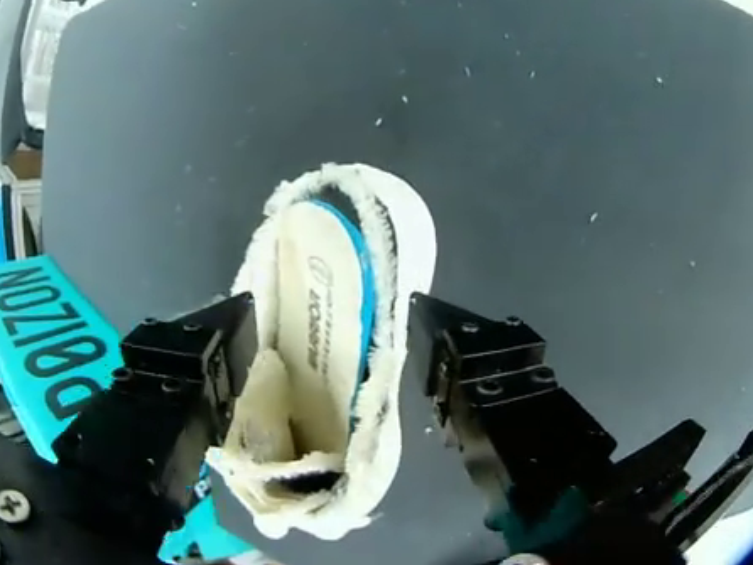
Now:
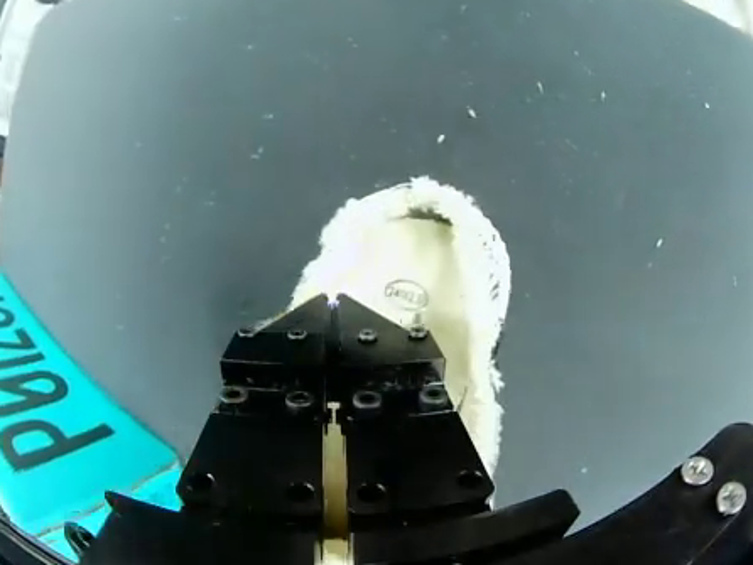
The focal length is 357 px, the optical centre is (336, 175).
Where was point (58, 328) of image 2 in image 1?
[97, 298]
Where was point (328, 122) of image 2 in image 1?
[294, 115]
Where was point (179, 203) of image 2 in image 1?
[189, 185]
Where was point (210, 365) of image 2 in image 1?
hidden
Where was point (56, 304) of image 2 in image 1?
[97, 276]
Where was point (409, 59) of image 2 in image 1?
[357, 57]
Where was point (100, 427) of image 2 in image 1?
hidden
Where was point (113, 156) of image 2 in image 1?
[136, 147]
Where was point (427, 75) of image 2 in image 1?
[372, 69]
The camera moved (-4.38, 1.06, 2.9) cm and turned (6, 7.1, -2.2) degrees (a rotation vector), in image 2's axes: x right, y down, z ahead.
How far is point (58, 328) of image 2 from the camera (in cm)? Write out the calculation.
In image 1: (97, 298)
Lens distortion: too large to triangulate
Estimated depth ≈ 25.6 cm
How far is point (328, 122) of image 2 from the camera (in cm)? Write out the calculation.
In image 1: (294, 115)
Lens distortion: small
Without the rotation = (294, 115) rotated by (-6, -7.1, 2.2) degrees = (251, 150)
Parallax in x = 251 - 328 = -77 px
Pixels from centre = 251 - 336 = -85 px
Depth = (focal length × move right - pixels from centre × move ahead) / parallax = (357 × (-4.38) - (-85) × 2.9) / (-77) = (-1563.66 - (-246.5)) / (-77) = -1317.16 / (-77) = 17.1 cm
